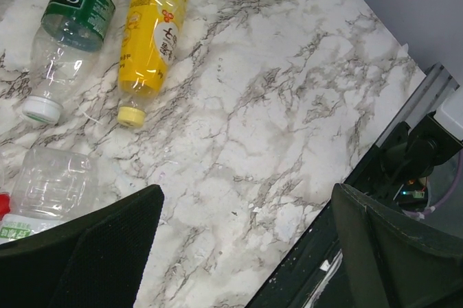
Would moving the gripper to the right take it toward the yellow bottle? no
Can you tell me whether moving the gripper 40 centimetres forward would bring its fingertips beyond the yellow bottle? yes
